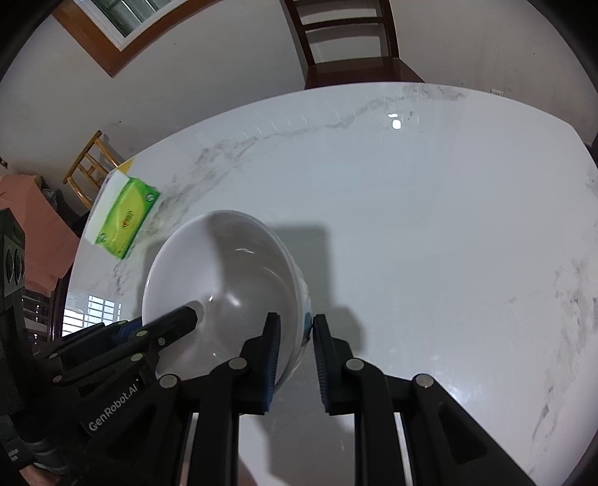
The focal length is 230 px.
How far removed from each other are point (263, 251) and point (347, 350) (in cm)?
8.9

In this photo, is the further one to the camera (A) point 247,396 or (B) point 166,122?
(B) point 166,122

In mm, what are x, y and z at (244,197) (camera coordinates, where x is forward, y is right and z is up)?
(267, -61, 74)

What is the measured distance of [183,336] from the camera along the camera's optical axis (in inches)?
5.79

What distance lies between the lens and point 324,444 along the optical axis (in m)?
0.151

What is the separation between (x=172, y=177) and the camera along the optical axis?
344mm

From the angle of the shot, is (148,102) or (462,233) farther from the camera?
(148,102)

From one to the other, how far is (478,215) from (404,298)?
120mm

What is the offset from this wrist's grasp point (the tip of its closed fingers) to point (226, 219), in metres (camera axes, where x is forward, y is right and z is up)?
(0.005, -0.043, 0.060)

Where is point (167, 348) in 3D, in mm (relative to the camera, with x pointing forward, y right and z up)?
(131, -87, -61)

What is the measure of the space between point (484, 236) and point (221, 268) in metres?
0.239

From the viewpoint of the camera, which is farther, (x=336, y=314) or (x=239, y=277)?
(x=336, y=314)

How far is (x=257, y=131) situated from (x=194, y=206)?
149mm

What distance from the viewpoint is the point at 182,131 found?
0.407m

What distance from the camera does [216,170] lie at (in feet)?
1.004

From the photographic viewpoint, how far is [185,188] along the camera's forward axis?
12.49 inches

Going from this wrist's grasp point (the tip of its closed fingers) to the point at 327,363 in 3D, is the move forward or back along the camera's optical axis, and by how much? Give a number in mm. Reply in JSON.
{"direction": "back", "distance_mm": 49}

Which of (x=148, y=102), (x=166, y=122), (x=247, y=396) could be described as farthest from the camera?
(x=166, y=122)

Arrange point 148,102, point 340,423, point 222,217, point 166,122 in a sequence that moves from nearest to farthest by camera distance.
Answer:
point 222,217, point 340,423, point 148,102, point 166,122

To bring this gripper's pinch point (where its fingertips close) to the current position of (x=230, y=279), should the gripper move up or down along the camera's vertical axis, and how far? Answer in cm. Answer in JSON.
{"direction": "up", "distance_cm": 2.1}

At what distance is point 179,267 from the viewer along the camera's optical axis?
14.8cm

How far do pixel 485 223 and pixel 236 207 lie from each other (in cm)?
27.9

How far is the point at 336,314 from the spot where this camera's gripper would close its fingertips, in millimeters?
70

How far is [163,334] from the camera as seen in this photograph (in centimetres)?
11.7

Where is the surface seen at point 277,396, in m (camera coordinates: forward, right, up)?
(0.179, -0.016, -0.123)

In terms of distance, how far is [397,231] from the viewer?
196 millimetres

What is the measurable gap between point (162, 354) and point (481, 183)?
0.332 meters
